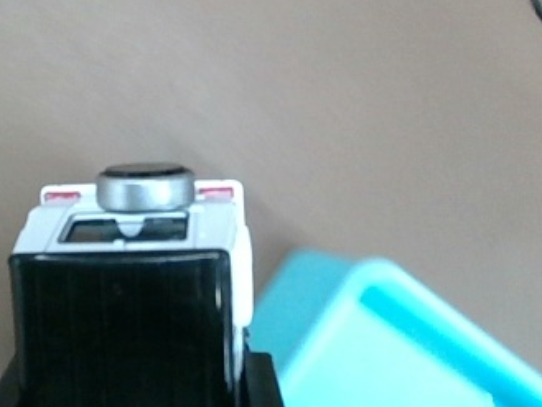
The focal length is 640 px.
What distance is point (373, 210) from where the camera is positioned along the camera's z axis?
37.0cm

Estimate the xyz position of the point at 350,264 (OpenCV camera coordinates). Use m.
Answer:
(0.032, 0.025, 0.276)

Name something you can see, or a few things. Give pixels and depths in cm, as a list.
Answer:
- jeep (132,317): 12.5 cm

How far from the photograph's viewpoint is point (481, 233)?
15.31 inches

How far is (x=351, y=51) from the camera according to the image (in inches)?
14.08

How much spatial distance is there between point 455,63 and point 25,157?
0.804 feet

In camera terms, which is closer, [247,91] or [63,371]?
[63,371]

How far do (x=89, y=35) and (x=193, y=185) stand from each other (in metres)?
0.203

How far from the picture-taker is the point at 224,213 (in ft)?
0.472

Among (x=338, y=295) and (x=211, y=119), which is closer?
(x=338, y=295)

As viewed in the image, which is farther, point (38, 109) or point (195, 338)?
point (38, 109)

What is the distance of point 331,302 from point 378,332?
118 millimetres

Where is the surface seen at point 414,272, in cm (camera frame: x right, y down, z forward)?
(8.0, 3.9, 37.9)

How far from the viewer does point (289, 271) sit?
346 millimetres

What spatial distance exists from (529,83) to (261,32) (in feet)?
0.536

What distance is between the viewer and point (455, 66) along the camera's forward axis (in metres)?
0.375

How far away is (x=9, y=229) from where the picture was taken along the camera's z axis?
0.318 meters

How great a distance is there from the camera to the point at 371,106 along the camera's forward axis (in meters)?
0.364
